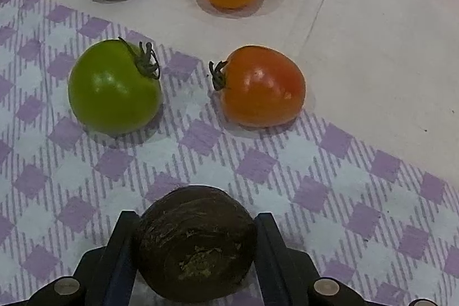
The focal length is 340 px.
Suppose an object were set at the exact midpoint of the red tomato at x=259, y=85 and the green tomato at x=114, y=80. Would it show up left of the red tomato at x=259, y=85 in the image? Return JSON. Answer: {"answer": "yes"}
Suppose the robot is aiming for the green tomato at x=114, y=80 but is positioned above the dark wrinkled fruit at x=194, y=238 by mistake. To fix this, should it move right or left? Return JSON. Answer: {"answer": "left"}
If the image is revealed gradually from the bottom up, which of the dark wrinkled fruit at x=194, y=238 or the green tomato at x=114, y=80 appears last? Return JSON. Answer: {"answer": "the green tomato"}
